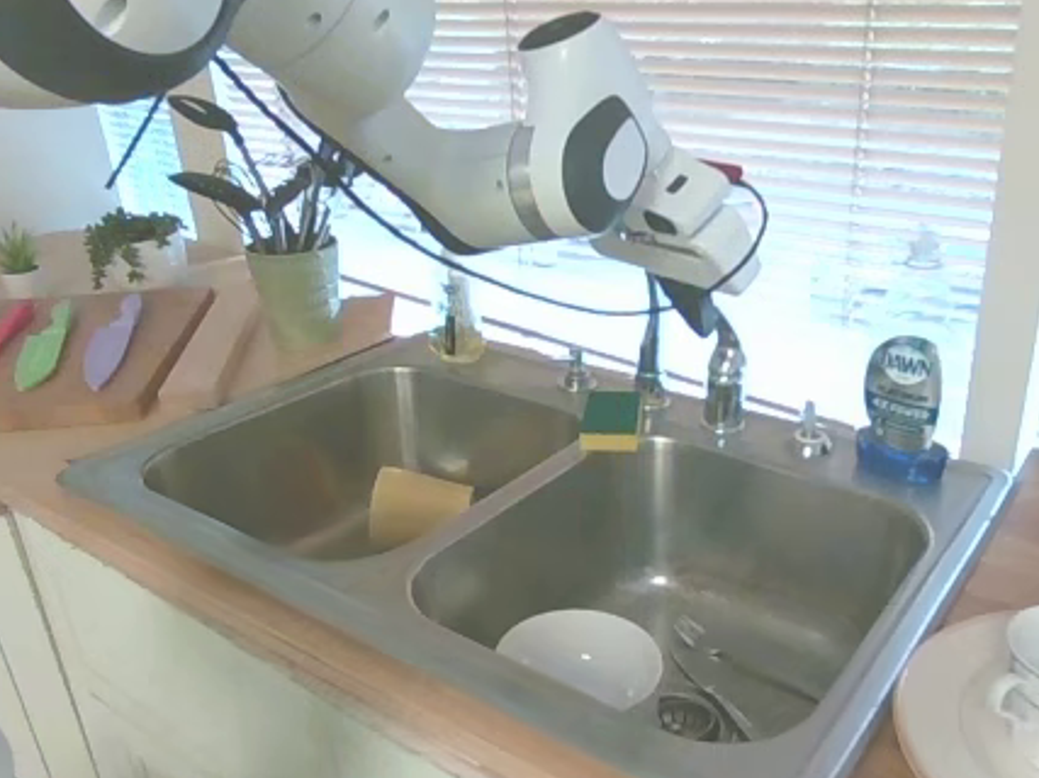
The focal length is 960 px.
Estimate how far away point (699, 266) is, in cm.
82.8
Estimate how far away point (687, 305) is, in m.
0.92
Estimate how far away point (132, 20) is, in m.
0.34
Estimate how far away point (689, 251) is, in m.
0.83
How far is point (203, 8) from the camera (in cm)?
36.4
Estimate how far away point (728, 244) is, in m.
0.80
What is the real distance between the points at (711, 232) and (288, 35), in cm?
39.3
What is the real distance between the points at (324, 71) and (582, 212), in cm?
22.5
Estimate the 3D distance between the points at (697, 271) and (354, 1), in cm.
41.6
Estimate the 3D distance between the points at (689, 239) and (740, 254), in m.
0.05
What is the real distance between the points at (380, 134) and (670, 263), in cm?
30.0
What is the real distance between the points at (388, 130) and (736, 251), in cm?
29.9
